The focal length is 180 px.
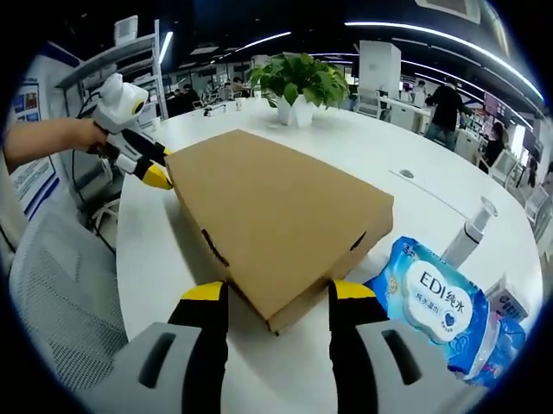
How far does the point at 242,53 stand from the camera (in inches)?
186.39

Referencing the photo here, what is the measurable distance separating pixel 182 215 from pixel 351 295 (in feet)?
0.917

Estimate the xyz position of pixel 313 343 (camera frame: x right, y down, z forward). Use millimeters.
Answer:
(34, 131, 130)

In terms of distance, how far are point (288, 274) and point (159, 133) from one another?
110.7 cm

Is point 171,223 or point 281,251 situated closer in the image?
point 281,251

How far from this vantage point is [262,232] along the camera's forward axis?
0.407ft

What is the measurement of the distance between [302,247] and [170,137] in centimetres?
84.6

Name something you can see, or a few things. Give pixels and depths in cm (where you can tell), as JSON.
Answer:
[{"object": "box", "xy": [276, 207], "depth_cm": 14.3}, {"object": "grey mesh chair", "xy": [60, 293]}, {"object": "white spray bottle", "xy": [471, 233]}, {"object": "potted plant", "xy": [298, 82], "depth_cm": 50.2}]

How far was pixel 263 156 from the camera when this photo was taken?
8.36 inches

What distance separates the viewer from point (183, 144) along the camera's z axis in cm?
57.9

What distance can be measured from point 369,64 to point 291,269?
598.5cm

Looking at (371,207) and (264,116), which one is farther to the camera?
(264,116)

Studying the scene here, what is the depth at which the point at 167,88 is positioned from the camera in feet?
14.889

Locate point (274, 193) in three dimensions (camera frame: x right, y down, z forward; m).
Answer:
(-0.002, -0.009, 0.156)

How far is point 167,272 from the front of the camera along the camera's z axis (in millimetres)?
193

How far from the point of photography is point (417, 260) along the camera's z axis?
0.148 metres

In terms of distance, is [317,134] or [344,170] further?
[317,134]

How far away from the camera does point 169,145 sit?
0.602 metres
